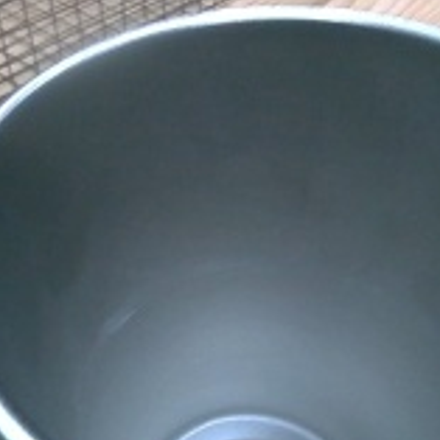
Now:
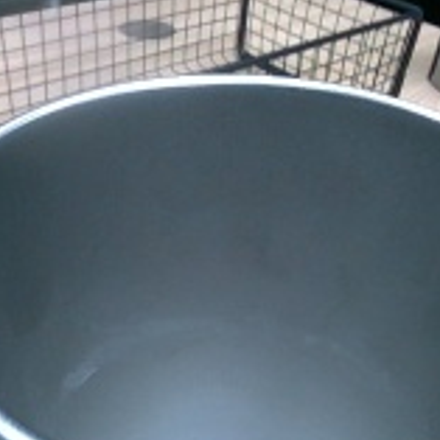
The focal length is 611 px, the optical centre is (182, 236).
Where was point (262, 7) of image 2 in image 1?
out of view
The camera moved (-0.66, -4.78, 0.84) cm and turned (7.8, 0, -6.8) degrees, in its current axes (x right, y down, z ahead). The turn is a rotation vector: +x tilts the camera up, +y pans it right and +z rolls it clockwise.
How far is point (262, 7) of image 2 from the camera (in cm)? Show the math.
In image 1: out of view, so can't triangulate
Depth ≈ 59.2 cm
